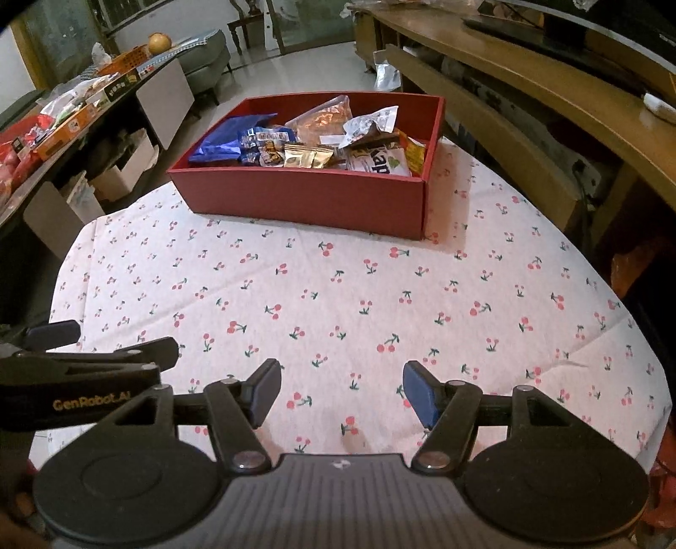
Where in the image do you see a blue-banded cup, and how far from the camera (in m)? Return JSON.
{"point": null, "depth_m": null}
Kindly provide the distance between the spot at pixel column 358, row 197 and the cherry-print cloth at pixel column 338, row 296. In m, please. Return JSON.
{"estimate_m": 0.086}
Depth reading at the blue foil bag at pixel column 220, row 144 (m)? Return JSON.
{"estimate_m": 0.307}
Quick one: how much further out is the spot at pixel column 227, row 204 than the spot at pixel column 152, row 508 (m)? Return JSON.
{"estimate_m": 0.285}
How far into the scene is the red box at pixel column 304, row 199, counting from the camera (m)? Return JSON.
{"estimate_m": 0.280}
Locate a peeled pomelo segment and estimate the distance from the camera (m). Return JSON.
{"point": null, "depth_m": null}
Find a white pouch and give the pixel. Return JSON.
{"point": [372, 120]}
